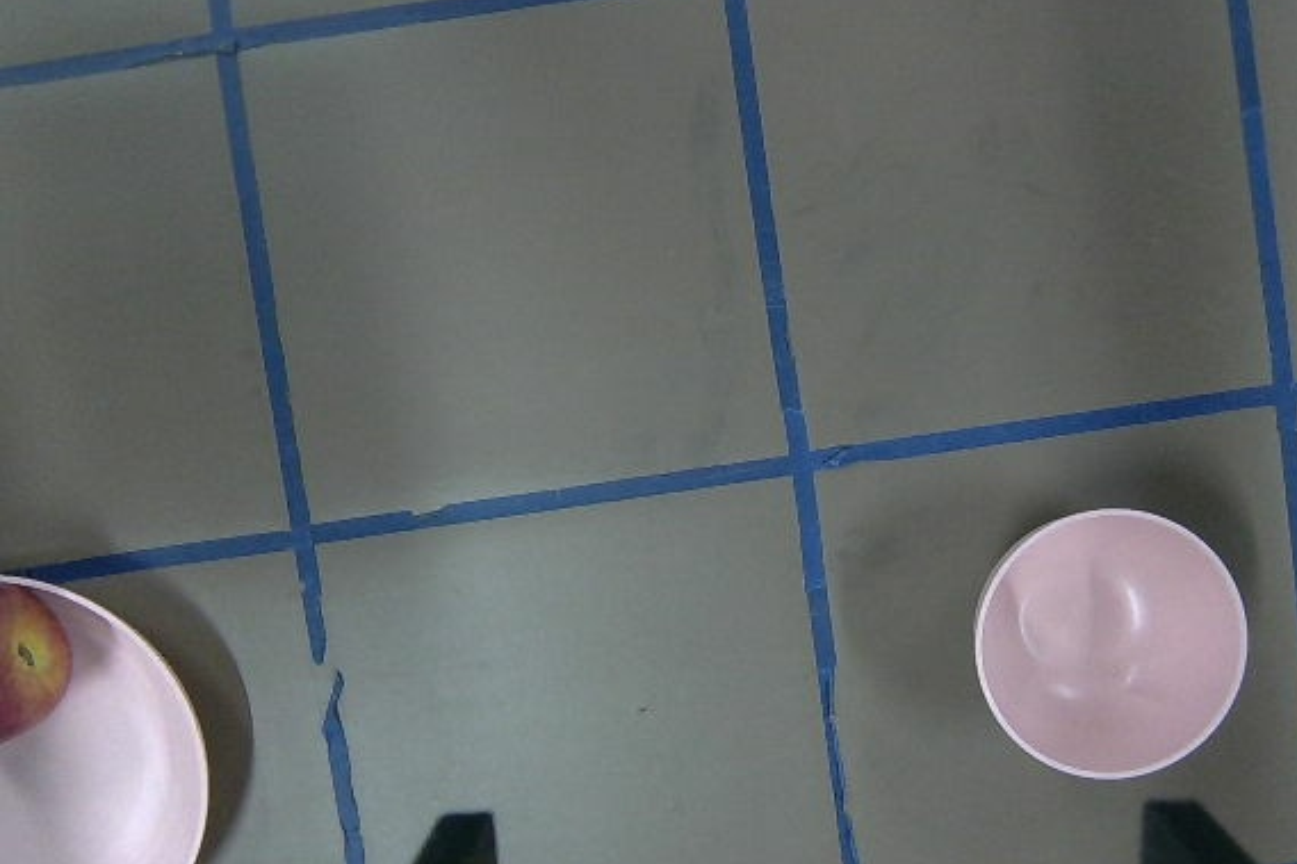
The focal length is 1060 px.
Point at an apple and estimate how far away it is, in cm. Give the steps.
Location: (33, 639)
Edges: (36, 598), (36, 723)
Size in pixels = 723 - 598 = 125 px
Actual size ≈ 5.7 cm
Distance = focal length × actual size / size in pixels = 1060 × 5.7 / 125 = 48.3 cm
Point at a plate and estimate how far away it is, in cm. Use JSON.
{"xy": [103, 783], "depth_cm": 51.5}
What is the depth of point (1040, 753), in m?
0.48
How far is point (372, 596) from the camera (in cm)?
51.3
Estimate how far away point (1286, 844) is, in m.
0.52
